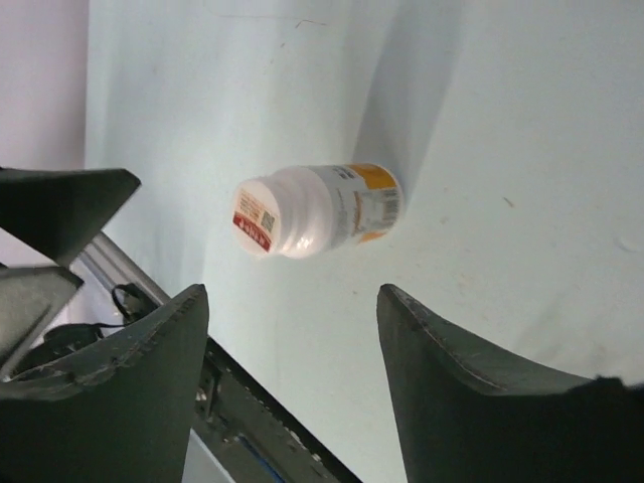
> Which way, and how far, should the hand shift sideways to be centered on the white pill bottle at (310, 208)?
Just about 0.8 centimeters to the right.
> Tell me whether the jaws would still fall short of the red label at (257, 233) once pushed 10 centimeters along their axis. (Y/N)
N.
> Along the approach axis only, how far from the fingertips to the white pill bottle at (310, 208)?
The white pill bottle at (310, 208) is 6.9 centimeters ahead.
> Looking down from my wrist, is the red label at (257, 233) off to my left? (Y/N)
Y.
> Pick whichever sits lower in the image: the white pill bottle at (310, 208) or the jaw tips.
The jaw tips are lower in the image.
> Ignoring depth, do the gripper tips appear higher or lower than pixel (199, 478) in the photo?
In the photo, the gripper tips appear higher than pixel (199, 478).
